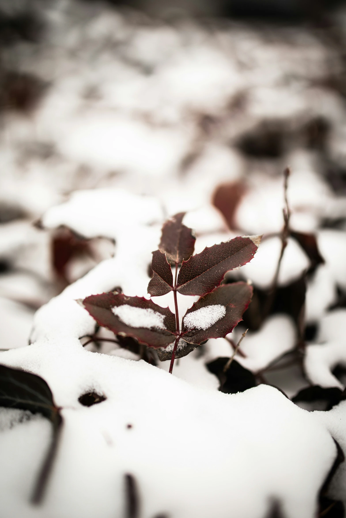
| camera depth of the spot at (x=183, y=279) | 16.6 cm. |
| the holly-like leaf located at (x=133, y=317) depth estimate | 15.5 cm. |
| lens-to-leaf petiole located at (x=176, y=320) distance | 16.2 cm. |
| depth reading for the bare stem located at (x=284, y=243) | 19.7 cm. |
